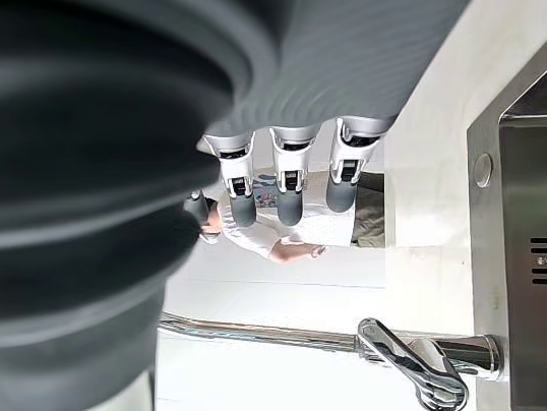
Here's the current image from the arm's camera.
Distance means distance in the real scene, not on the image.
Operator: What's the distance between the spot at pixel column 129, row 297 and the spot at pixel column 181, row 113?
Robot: They're about 4 cm apart.
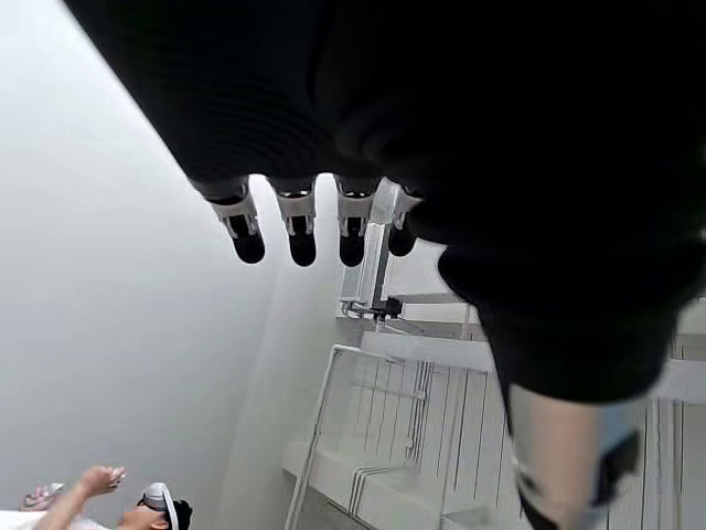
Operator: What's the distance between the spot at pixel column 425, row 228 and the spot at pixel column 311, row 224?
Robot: They're about 12 cm apart.
